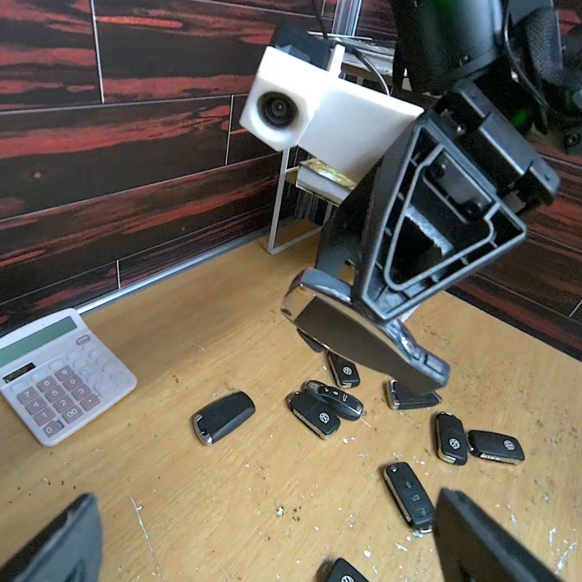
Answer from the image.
Query: If the black key fob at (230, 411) stays put and the white calculator is nudged so they touch, which way is the white calculator nudged, right or left, as the camera sees it?
[A] right
[B] left
Result: A
Query: If I put my fingers on the right side of the black key fob, from the camera's view, are they between the black key fob and the white calculator?
[A] yes
[B] no
Result: B
